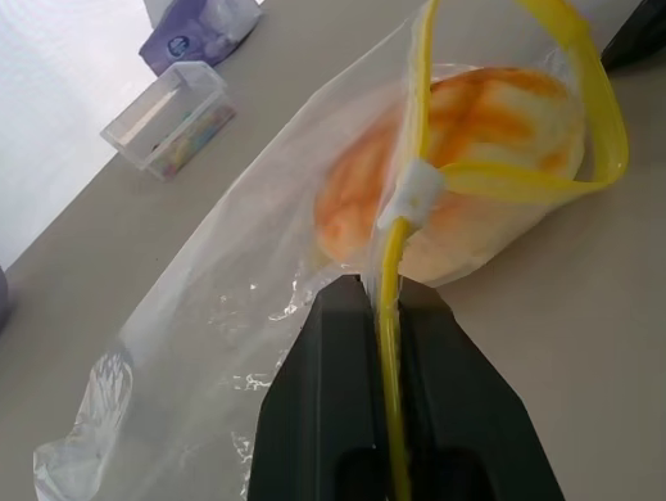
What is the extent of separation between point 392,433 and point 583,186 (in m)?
0.121

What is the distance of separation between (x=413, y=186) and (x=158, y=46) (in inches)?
24.74

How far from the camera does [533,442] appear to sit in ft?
0.200

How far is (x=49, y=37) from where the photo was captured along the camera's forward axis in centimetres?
72.4

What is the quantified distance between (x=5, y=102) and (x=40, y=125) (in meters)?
0.053

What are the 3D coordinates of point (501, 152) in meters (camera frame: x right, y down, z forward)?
(0.049, -0.029, 0.150)

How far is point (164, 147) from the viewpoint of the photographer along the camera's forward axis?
1.404 feet

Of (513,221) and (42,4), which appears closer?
(513,221)

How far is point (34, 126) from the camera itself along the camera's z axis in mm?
746

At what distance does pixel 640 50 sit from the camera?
0.576 feet

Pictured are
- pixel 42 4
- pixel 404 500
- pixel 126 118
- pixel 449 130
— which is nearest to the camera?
pixel 404 500

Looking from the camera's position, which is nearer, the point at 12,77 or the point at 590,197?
the point at 590,197

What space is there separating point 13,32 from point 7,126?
0.132 m

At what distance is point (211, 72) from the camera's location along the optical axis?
432mm

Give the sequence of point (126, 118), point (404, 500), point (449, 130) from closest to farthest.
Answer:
1. point (404, 500)
2. point (449, 130)
3. point (126, 118)

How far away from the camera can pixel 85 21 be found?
2.435 feet

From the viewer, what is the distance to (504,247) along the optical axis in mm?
163

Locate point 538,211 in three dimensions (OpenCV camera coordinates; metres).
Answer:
(0.063, -0.012, 0.156)

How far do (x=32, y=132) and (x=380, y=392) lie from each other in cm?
84.5

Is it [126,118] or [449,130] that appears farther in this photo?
[126,118]

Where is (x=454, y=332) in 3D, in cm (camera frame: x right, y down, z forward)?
(1.7, 1.1, 7.0)

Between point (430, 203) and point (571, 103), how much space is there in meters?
0.108

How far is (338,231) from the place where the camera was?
6.75 inches
